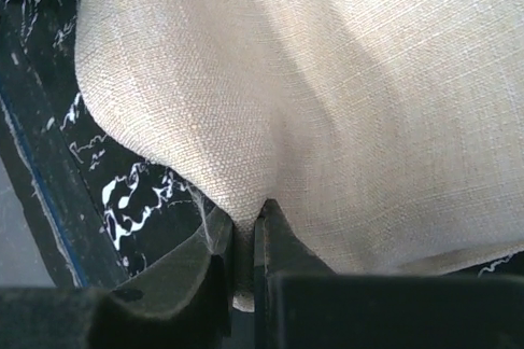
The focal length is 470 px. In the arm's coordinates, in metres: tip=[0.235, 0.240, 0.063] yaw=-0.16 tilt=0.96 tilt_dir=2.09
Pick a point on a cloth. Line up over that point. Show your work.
Cloth: at (423, 63)
Going straight down, the gripper lands at: (297, 192)
Gap right in the image ≈ 0.035 m
Gap up in the image ≈ 0.046 m
Image right, in the arm's axes = (cos(yaw), sin(yaw)) = (cos(-0.16), sin(-0.16)) = (0.987, -0.159)
Image up, in the arm's axes = (-sin(yaw), cos(yaw)) = (0.159, 0.987)
Move = gap right × image right + gap up × image up = 0.035 × (0.987, -0.159) + 0.046 × (0.159, 0.987) = (0.042, 0.040) m
Goal = tip + move = (0.235, 0.240) + (0.042, 0.040) = (0.277, 0.280) m
Length of the move = √(0.042² + 0.040²) = 0.058 m
Already lined up (within 0.02 m)? 0.058 ≥ 0.02, so no
